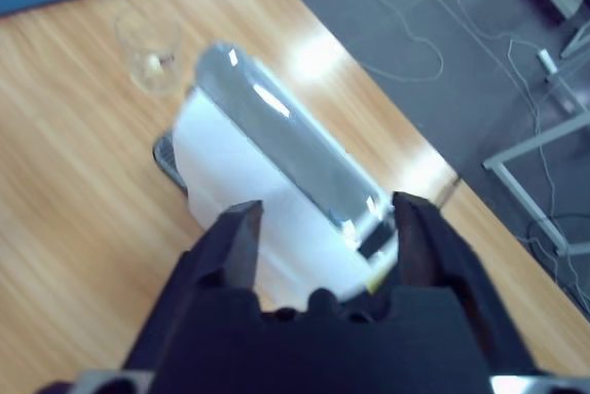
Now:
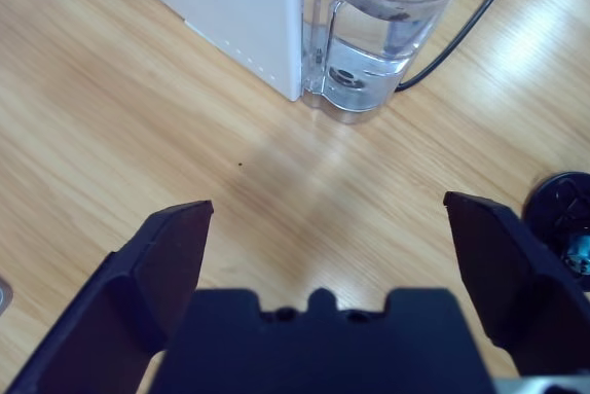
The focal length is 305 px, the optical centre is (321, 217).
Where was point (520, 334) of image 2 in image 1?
on the gripper
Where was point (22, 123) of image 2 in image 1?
[61, 306]
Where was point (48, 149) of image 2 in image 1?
[83, 332]
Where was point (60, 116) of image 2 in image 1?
[98, 304]
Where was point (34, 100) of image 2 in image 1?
[76, 287]
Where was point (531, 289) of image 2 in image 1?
on the gripper
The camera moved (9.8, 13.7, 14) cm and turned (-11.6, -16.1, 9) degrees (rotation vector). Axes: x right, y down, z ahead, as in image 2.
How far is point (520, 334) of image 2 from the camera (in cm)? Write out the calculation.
In image 1: it moves with the camera, so can't triangulate
Depth ≈ 7.8 cm
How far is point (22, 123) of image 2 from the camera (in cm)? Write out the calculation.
In image 1: (61, 306)
Lens distortion: too large to triangulate
Depth ≈ 25.8 cm
